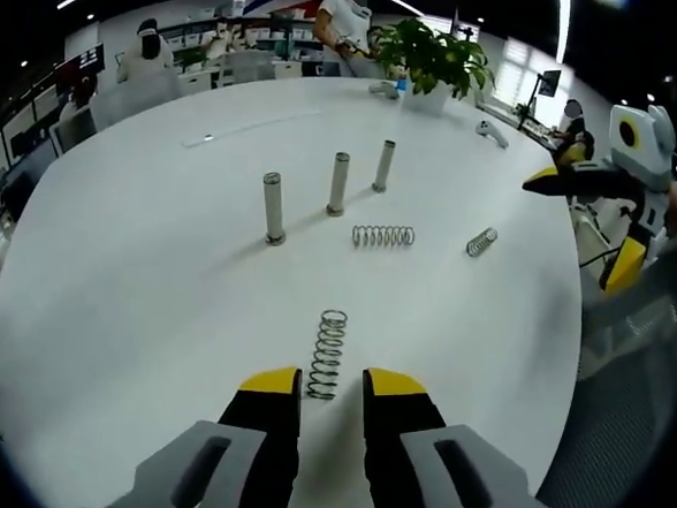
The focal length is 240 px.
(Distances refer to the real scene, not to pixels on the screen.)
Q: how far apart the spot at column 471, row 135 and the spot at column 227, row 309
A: Looks like 74.8 cm.
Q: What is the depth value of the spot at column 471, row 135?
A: Somewhere near 58.2 cm.
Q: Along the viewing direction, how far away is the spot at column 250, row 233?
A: The depth is 19.4 cm.
